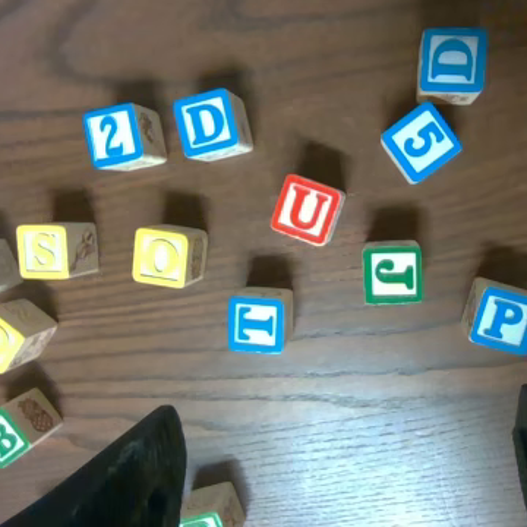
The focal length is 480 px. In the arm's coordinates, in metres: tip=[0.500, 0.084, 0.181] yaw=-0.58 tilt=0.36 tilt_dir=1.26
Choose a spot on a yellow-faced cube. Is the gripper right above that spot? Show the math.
Yellow-faced cube: pixel (169, 264)
Spot straight below the gripper: (367, 305)
Offset right in the picture ≈ -0.108 m
Offset up in the picture ≈ 0.020 m
Picture right, in the arm's axes = (cos(yaw), sin(yaw)) = (cos(-0.58), sin(-0.58)) = (0.836, -0.548)
Picture up, in the arm's axes = (-sin(yaw), cos(yaw)) = (0.548, 0.836)
Move = offset right × picture right + offset up × picture up = -0.108 × (0.836, -0.548) + 0.020 × (0.548, 0.836) = (-0.079, 0.076) m
New position = tip + move = (0.500, 0.084) + (-0.079, 0.076) = (0.421, 0.160) m
Distance to move = √((-0.079)² + 0.076²) = 0.110 m
Lined up (within 0.02 m)? 0.110 ≥ 0.02, so no
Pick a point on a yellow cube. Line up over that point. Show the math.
Yellow cube: pixel (12, 331)
Spot straight below the gripper: (367, 305)
Offset right in the picture ≈ -0.205 m
Offset up in the picture ≈ -0.021 m
Picture right, in the arm's axes = (cos(yaw), sin(yaw)) = (cos(-0.58), sin(-0.58)) = (0.836, -0.548)
Picture up, in the arm's axes = (-sin(yaw), cos(yaw)) = (0.548, 0.836)
Move = offset right × picture right + offset up × picture up = -0.205 × (0.836, -0.548) + (-0.021) × (0.548, 0.836) = (-0.183, 0.095) m
New position = tip + move = (0.500, 0.084) + (-0.183, 0.095) = (0.317, 0.179) m
Distance to move = √((-0.183)² + 0.095²) = 0.206 m
Lined up already (within 0.02 m)? 0.206 ≥ 0.02, so no
